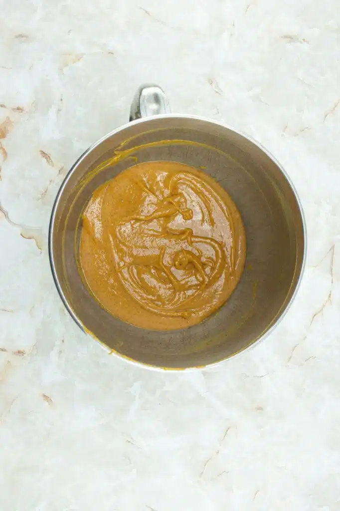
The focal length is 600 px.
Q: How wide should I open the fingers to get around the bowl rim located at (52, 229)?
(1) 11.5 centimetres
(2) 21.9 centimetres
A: 2
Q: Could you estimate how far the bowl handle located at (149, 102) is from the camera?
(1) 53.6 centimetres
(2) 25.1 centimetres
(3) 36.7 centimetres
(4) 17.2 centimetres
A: 1
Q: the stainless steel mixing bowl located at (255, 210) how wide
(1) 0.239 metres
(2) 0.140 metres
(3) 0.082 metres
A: 1
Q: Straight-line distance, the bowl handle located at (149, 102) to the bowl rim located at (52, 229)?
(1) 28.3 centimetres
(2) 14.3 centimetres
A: 2
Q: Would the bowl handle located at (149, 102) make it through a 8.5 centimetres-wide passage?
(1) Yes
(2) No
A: 1
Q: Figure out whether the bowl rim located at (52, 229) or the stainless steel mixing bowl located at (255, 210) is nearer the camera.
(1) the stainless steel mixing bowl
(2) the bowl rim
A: 2
